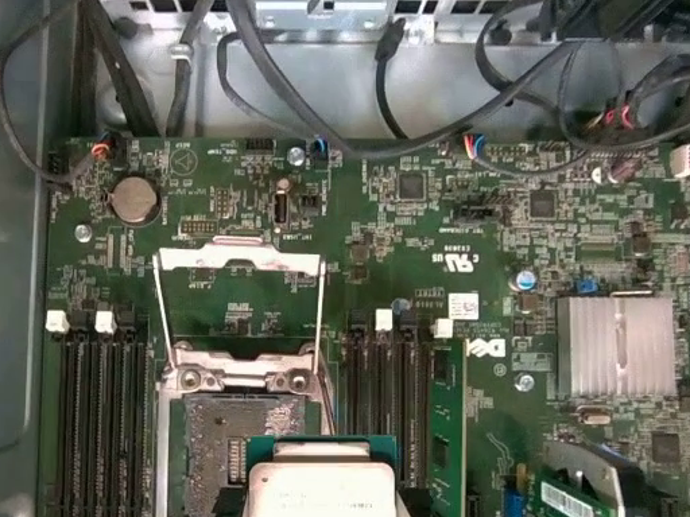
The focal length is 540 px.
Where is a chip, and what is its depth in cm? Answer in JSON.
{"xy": [410, 182], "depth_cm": 23.7}
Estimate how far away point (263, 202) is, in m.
0.238
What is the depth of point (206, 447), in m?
0.228
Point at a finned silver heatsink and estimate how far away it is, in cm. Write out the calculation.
Location: (616, 342)
Endpoints: (560, 347), (675, 345)
Span in pixels = √((675 - 560)² + (347 - 345)²) = 115 px
Physical span ≈ 4.6 cm
Distance from the camera = focal length · physical span / span in pixels = 540 · 4.6 / 115 = 21.6 cm
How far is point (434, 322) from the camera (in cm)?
23.3
